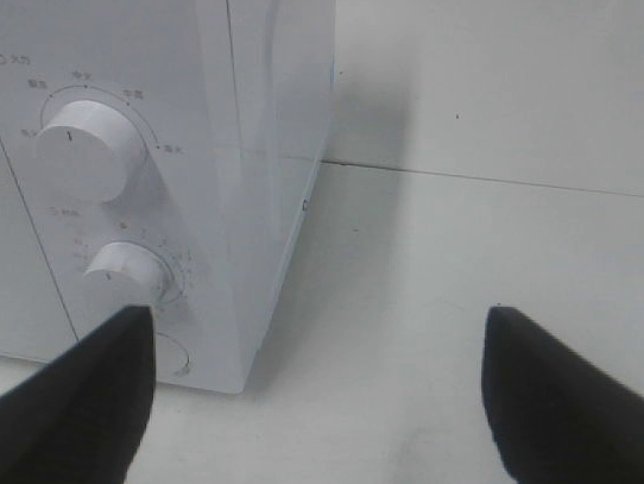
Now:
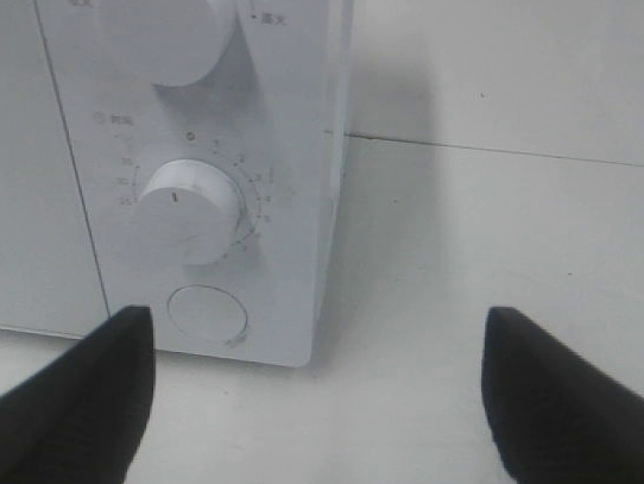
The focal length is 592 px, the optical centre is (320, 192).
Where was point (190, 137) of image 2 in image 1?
[123, 226]
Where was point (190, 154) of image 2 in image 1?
[125, 237]
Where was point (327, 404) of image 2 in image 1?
[261, 424]
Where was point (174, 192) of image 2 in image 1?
[107, 273]
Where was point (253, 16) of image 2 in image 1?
[157, 146]
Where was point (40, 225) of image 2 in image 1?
[20, 281]
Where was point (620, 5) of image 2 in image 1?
[622, 9]
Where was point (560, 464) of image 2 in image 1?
on the gripper
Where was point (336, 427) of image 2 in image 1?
[265, 444]
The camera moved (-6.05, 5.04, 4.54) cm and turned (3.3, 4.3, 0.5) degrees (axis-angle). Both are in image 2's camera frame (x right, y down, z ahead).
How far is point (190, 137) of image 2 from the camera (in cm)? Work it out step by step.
Same point in image 1: (123, 226)
Lens distortion: small
With the camera's turn undone = (123, 226) rotated by (-3.3, -4.3, -0.5) degrees = (72, 264)
Parallax in y = 264 - 137 = 127 px
Pixels from centre = 264 - 192 = 72 px
Depth = (focal length * move down - pixels from centre * move ahead) / parallax = (592 * 5.04 - 72 * 4.54) / 127 = (2983.68 - 326.88) / 127 = 2656.8 / 127 = 20.9 cm
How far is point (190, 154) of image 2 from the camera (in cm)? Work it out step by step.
Same point in image 1: (125, 237)
Lens distortion: small
With the camera's turn undone = (125, 237) rotated by (-3.3, -4.3, -0.5) degrees = (74, 275)
Parallax in y = 275 - 154 = 121 px
Pixels from centre = 275 - 192 = 83 px
Depth = (focal length * move down - pixels from centre * move ahead) / parallax = (592 * 5.04 - 83 * 4.54) / 121 = (2983.68 - 376.82) / 121 = 2606.86 / 121 = 21.5 cm
